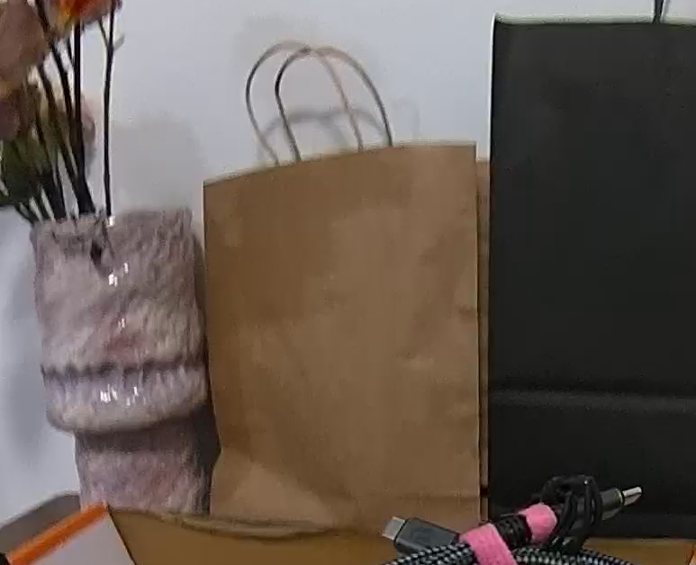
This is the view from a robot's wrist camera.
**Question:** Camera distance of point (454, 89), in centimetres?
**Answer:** 45 centimetres

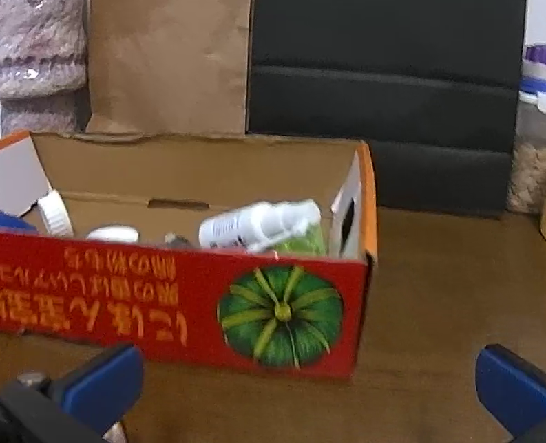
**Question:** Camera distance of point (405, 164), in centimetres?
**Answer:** 47 centimetres

